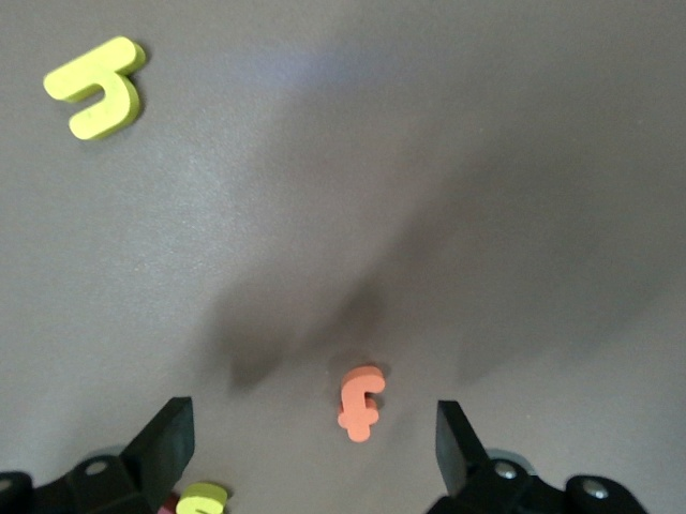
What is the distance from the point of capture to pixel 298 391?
0.175 meters

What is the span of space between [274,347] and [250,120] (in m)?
0.089

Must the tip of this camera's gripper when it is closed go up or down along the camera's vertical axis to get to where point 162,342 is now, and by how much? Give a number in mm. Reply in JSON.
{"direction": "up", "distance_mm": 25}

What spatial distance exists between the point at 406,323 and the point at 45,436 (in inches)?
6.42

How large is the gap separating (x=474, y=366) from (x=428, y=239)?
59mm

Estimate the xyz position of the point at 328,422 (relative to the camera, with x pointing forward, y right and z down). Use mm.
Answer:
(179, -7, 71)

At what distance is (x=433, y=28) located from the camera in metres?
0.145

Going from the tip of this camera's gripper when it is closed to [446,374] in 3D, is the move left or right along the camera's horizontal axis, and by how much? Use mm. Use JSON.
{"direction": "right", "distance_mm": 53}

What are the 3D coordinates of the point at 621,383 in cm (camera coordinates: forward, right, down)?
(17.7, 11.8, 5.4)

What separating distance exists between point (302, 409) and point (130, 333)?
78 millimetres

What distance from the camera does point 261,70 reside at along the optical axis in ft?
0.482

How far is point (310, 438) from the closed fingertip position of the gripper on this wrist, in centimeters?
2.6

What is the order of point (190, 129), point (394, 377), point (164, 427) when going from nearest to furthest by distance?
point (164, 427) → point (190, 129) → point (394, 377)

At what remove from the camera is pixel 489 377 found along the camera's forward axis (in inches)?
6.89

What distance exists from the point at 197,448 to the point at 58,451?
6.1cm

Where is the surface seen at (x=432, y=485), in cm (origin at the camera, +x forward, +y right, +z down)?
(18.6, 3.9, 10.3)

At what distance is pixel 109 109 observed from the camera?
0.142m

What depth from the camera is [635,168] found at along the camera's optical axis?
0.514 ft

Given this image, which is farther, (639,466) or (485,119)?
(639,466)

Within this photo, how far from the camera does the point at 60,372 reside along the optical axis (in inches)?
6.74

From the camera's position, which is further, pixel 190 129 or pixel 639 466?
pixel 639 466

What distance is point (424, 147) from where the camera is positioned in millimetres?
154

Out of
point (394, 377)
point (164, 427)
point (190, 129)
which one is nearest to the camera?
point (164, 427)

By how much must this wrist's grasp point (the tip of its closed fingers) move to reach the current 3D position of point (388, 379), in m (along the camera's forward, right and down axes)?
(0.011, 0.029, -0.009)

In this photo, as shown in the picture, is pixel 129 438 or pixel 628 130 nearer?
pixel 628 130

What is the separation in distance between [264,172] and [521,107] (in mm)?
98

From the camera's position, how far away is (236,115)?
5.91 inches
